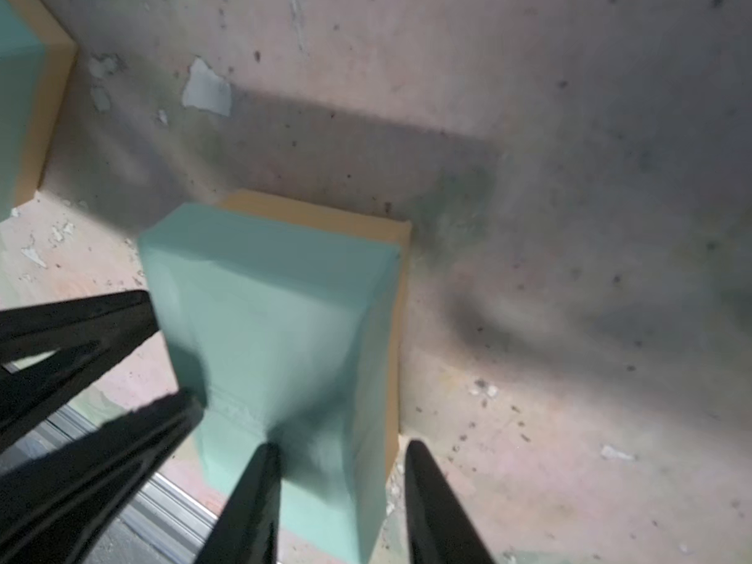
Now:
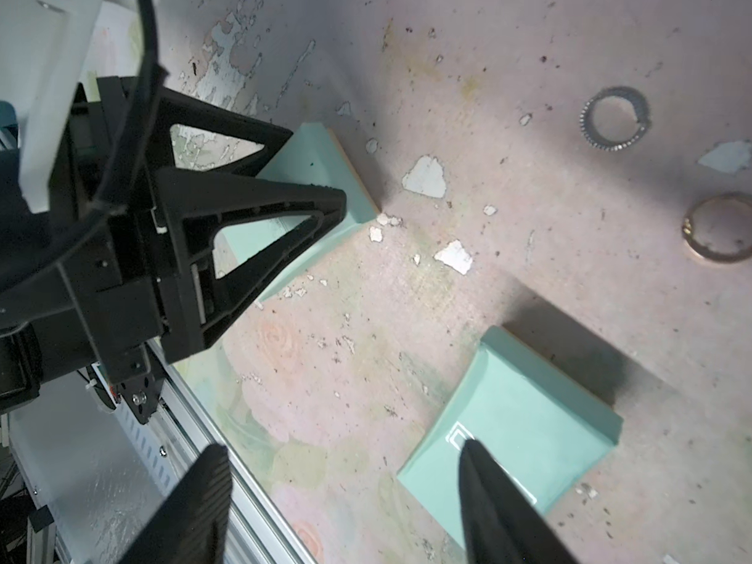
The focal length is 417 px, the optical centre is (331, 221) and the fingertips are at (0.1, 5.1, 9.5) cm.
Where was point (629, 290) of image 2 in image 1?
[471, 35]
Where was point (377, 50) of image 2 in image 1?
out of view
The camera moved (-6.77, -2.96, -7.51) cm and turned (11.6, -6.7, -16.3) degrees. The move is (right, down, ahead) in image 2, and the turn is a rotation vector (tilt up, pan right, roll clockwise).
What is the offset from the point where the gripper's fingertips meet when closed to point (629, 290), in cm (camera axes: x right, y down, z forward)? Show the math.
In image 1: (471, 35)
Lens distortion: small, but non-square pixels can throw off triangulation
Depth ≈ 14.9 cm
Right of the camera ≈ 10.6 cm
Down from the camera ≈ 2.3 cm
Offset = (right, down, depth) − fingertips = (10.6, 2.3, 14.9) − (0.1, 5.1, 9.5) = (10.5, -2.8, 5.4) cm
Between the fingers? no
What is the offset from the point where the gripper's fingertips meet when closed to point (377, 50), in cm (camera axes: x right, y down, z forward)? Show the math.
In image 1: out of view, so can't triangulate
Depth ≈ 19.6 cm
Right of the camera ≈ 2.2 cm
Down from the camera ≈ -7.5 cm
Offset = (right, down, depth) − fingertips = (2.2, -7.5, 19.6) − (0.1, 5.1, 9.5) = (2.1, -12.6, 10.1) cm
Between the fingers? no
